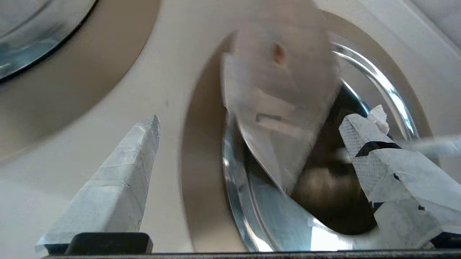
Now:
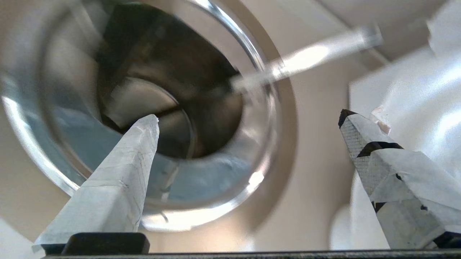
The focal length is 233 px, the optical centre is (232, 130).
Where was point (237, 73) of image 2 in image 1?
hidden
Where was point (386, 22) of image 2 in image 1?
out of view
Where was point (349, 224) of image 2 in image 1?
out of view
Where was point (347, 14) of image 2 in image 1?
out of view
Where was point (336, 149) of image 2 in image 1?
out of view
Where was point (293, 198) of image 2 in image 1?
out of view
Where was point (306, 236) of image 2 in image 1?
out of view
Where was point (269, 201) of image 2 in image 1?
out of view
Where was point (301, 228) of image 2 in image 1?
out of view
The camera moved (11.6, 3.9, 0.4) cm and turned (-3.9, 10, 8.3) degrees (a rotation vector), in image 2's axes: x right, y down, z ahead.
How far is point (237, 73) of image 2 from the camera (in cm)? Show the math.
Match in image 1: hidden, so can't triangulate
Estimated depth ≈ 27.0 cm
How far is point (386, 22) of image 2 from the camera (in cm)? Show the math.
Match in image 1: out of view, so can't triangulate
Estimated depth ≈ 38.5 cm
